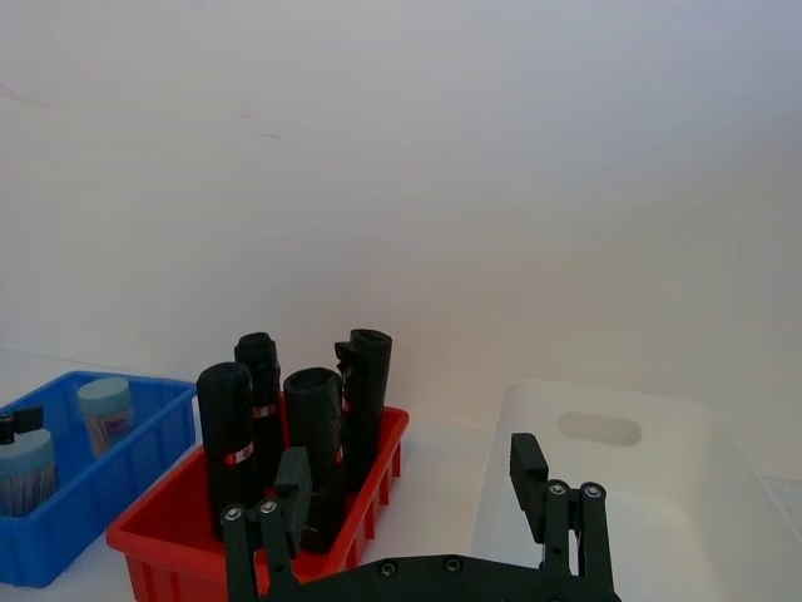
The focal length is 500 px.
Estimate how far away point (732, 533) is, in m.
0.377
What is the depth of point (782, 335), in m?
0.469
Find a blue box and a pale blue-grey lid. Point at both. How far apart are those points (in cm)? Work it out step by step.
Blue box: at (40, 544), depth: about 38.6 cm
Pale blue-grey lid: at (104, 395), depth: about 51.8 cm
Gap in the image plane: about 9.7 cm
Depth gap = 51.8 - 38.6 = 13.2 cm
Straight-line distance = sqrt(gap in the image plane^2 + depth gap^2) = sqrt(9.7^2 + 13.2^2) = 16.4 cm
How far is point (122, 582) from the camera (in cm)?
40.4
